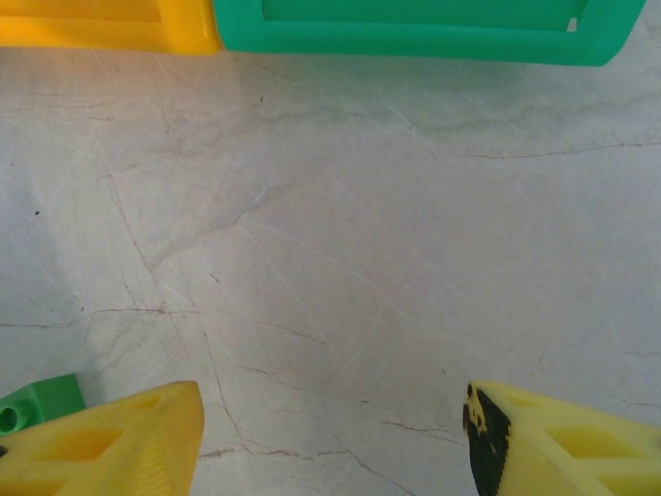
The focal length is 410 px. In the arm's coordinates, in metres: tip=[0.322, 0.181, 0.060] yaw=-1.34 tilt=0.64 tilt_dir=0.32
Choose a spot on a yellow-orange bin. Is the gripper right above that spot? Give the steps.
Yellow-orange bin: at (104, 25)
Spot straight below the gripper: (341, 375)
Offset right in the image ~ -0.071 m
Offset up in the image ~ 0.112 m
Image right, in the arm's axes = (cos(yaw), sin(yaw)) = (cos(-1.34), sin(-1.34)) = (0.229, -0.973)
Image up, in the arm's axes = (-sin(yaw), cos(yaw)) = (0.973, 0.229)
Move = offset right * image right + offset up * image up = -0.071 * (0.229, -0.973) + 0.112 * (0.973, 0.229) = (0.093, 0.095) m
New position = tip + move = (0.322, 0.181) + (0.093, 0.095) = (0.415, 0.276) m
Length of the move = sqrt(0.093**2 + 0.095**2) = 0.133 m
Lined up (within 0.02 m)? 0.133 >= 0.02, so no
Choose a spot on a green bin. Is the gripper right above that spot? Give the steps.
Green bin: at (413, 31)
Spot straight below the gripper: (341, 375)
Offset right in the image ~ 0.025 m
Offset up in the image ~ 0.102 m
Image right, in the arm's axes = (cos(yaw), sin(yaw)) = (cos(-1.34), sin(-1.34)) = (0.229, -0.973)
Image up, in the arm's axes = (-sin(yaw), cos(yaw)) = (0.973, 0.229)
Move = offset right * image right + offset up * image up = 0.025 * (0.229, -0.973) + 0.102 * (0.973, 0.229) = (0.105, -0.001) m
New position = tip + move = (0.322, 0.181) + (0.105, -0.001) = (0.427, 0.180) m
Length of the move = sqrt(0.105**2 + (-0.001)**2) = 0.105 m
Lined up (within 0.02 m)? 0.105 >= 0.02, so no
